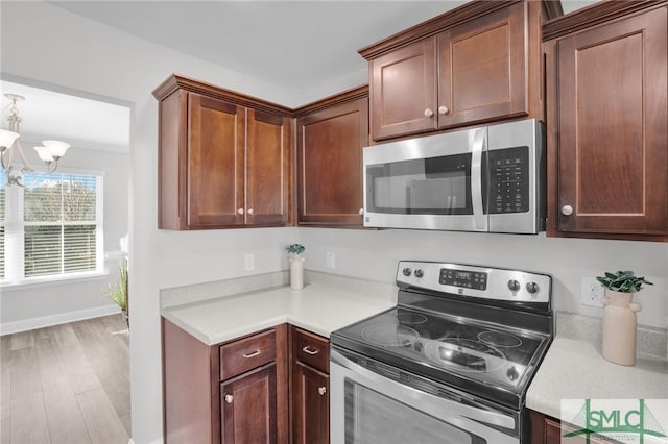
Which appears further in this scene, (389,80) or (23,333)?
(23,333)

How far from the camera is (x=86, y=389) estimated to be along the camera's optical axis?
2859 mm

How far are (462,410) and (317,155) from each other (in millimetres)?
1567

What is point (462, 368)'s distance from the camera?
4.04ft

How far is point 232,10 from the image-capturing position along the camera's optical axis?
173 cm

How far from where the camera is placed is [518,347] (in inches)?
55.9

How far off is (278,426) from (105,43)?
2269 millimetres

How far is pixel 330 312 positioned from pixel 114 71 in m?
1.81

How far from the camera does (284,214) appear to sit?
89.1 inches

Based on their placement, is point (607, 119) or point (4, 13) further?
point (4, 13)

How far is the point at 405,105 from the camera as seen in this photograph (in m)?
1.64

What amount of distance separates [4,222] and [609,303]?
19.9 feet

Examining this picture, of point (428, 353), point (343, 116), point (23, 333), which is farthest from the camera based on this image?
point (23, 333)

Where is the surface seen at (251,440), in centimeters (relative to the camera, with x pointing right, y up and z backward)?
(-42, -109, -169)

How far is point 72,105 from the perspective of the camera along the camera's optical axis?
10.9 ft

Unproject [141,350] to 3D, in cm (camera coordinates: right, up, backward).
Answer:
(-115, -77, -202)

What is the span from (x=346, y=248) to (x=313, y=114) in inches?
37.6

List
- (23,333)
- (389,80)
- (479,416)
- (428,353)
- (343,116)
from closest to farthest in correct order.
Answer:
(479,416)
(428,353)
(389,80)
(343,116)
(23,333)

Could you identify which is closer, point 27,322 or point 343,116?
point 343,116

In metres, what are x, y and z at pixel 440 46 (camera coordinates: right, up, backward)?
(0.48, 0.79, -1.51)

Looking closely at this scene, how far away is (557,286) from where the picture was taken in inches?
61.3

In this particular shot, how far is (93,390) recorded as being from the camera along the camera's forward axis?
284 cm

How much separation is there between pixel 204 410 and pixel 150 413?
0.69 m
